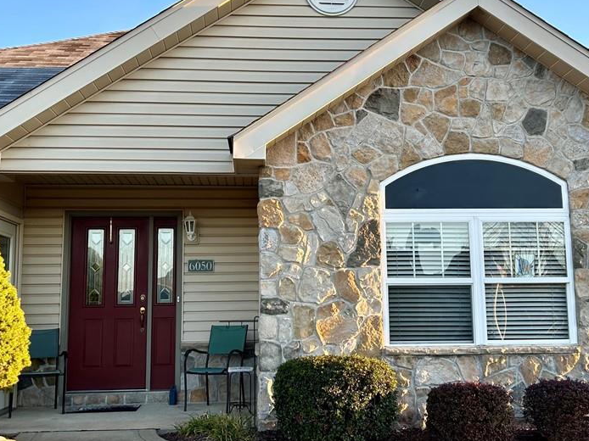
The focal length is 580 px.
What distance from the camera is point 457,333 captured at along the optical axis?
5.90 metres

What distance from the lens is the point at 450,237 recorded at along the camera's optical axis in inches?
236

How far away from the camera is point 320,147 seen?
5.97 metres

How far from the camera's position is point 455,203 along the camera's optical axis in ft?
19.8

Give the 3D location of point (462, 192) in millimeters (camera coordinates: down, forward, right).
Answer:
(-286, 6052, 1751)

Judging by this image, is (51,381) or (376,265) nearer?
(376,265)

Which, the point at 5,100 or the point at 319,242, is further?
the point at 5,100

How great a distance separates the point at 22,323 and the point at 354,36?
5.14 m

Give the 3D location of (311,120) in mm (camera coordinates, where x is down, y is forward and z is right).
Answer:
(-1035, 5977, 171)

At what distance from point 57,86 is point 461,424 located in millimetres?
5308

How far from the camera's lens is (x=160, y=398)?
742 centimetres

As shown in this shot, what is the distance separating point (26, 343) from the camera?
5447 mm

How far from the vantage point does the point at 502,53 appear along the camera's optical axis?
6173 mm

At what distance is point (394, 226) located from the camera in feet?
19.6

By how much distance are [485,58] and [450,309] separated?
2.67m

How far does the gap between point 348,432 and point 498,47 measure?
4227 millimetres

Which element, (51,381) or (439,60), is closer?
(439,60)

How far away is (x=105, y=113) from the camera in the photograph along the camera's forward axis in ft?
21.9

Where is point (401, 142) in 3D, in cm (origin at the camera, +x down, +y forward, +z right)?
(-81, 604, 112)

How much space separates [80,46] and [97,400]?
285 inches

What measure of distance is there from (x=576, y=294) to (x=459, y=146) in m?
1.93
